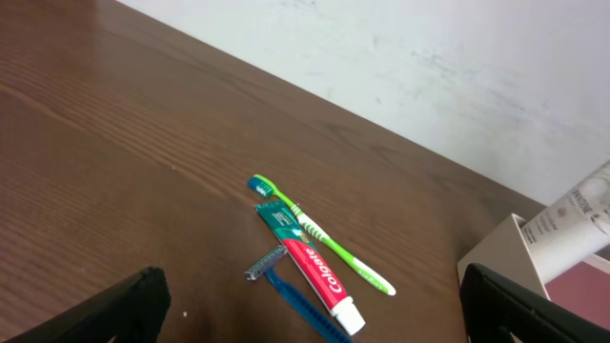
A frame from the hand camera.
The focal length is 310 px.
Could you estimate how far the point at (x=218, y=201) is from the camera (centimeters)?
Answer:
30.5 centimeters.
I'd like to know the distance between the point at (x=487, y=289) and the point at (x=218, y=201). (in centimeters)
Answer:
26.3 centimeters.
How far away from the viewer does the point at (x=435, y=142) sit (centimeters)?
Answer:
59.4 centimeters.
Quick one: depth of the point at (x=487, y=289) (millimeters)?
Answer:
78 millimeters.
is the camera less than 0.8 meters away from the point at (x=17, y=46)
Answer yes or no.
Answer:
Yes.
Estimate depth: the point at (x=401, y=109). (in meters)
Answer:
0.574 meters.
